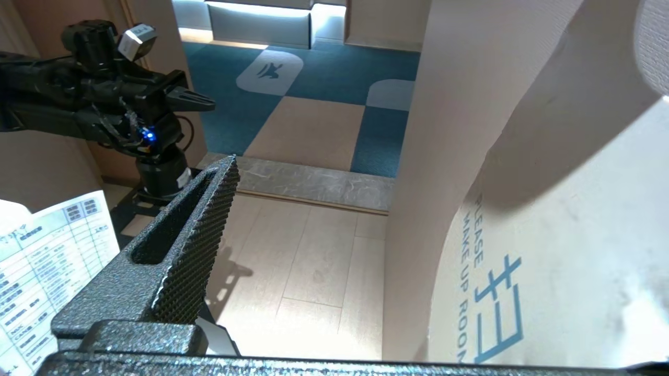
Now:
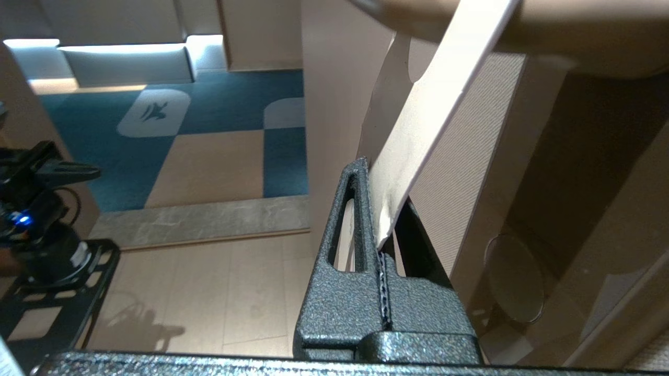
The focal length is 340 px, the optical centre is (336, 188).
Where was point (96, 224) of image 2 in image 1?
[202, 161]
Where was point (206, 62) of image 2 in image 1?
[325, 32]
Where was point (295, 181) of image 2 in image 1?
[384, 163]
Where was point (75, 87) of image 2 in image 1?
[211, 39]
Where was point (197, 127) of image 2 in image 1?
[304, 92]
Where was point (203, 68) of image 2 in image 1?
[321, 36]
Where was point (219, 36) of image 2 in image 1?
[343, 8]
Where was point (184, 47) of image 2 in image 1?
[308, 14]
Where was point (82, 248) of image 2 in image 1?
[187, 173]
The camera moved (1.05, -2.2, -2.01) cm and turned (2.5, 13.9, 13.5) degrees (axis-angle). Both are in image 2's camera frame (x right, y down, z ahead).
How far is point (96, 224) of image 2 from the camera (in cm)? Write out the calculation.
Match in image 1: (202, 161)
Lens distortion: small
Corrected for the turn = (202, 161) rotated by (-2.5, -13.9, -13.5) degrees = (94, 220)
Parallax in y = 220 − 224 = -4 px, too small to triangulate
Depth ≈ 142.4 cm
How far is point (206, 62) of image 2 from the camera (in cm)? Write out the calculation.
Match in image 1: (325, 32)
Lens distortion: small
Corrected for the turn = (325, 32) rotated by (-2.5, -13.9, -13.5) degrees = (206, 59)
Parallax in y = 59 − 62 = -3 px, too small to triangulate
Depth ≈ 288.0 cm
